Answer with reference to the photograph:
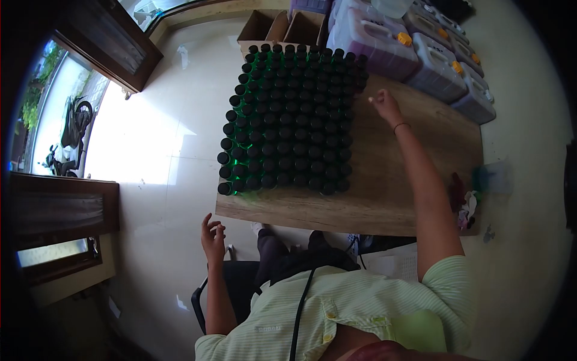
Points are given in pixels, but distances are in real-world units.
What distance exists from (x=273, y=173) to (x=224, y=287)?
31.7cm

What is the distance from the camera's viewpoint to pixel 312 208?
0.554 meters

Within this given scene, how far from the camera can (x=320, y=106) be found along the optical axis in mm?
480

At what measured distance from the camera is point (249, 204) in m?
0.552

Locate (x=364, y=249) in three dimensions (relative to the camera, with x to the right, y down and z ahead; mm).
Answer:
(407, 374, 996)

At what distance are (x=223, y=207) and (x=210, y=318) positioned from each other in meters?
0.334

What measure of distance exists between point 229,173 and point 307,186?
8.35 inches

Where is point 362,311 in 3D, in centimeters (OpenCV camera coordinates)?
(8.5, 15.9, 18.3)

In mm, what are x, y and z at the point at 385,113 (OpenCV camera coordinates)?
(239, -192, 424)

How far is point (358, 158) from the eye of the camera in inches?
22.35

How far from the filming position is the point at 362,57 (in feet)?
1.592

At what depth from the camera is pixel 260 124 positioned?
0.475m

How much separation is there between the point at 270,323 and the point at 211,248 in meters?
0.295

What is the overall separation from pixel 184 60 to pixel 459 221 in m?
3.306

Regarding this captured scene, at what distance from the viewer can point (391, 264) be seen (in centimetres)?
90.5

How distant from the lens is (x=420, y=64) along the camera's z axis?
463mm

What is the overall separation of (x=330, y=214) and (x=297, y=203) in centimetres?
10.5

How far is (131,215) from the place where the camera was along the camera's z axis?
1.323 meters
